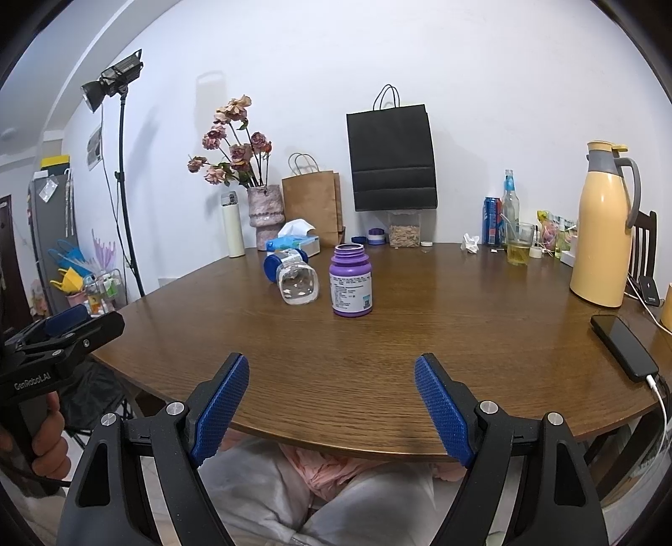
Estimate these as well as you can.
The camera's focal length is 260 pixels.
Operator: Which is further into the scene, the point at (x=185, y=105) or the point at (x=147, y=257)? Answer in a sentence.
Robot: As for the point at (x=185, y=105) and the point at (x=147, y=257), the farther away is the point at (x=147, y=257).
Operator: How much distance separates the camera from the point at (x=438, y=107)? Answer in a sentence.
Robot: Judging by eye, the point at (x=438, y=107) is 66.7 centimeters from the camera.
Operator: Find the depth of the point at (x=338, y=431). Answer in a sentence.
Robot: The estimated depth of the point at (x=338, y=431) from the camera is 18.7 centimeters.
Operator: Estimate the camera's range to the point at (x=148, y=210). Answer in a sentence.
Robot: The depth of the point at (x=148, y=210) is 117.1 centimeters.
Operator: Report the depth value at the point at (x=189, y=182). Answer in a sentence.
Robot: Judging by eye, the point at (x=189, y=182) is 103.5 centimeters from the camera.
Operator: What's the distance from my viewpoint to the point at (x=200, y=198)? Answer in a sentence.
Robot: The point at (x=200, y=198) lies at roughly 104.9 centimeters from the camera.
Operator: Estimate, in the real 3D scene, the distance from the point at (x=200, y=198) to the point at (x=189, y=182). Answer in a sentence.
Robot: The vector from the point at (x=200, y=198) to the point at (x=189, y=182) has a length of 11.4 centimeters.
